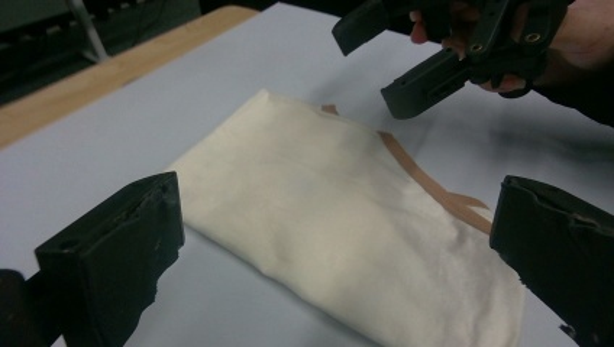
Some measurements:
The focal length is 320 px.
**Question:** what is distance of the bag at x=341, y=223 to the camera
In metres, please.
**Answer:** 0.200

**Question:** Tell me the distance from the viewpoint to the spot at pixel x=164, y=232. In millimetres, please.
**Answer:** 77

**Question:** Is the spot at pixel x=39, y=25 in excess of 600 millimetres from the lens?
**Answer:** Yes.

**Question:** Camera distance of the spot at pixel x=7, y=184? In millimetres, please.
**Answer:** 224

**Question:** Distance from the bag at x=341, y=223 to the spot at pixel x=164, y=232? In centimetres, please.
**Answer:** 13.6

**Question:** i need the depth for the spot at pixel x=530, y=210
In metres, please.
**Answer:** 0.075

